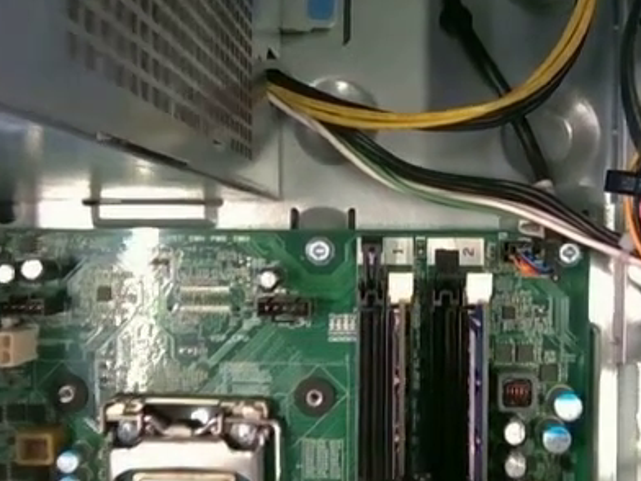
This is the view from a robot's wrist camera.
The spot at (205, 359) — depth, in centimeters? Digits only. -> 19.5
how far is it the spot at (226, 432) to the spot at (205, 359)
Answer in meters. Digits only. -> 0.022
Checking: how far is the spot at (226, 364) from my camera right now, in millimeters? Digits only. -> 194
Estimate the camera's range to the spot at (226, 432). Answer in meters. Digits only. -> 0.191
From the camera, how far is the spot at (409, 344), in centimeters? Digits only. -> 18.1
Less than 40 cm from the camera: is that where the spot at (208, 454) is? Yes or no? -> yes
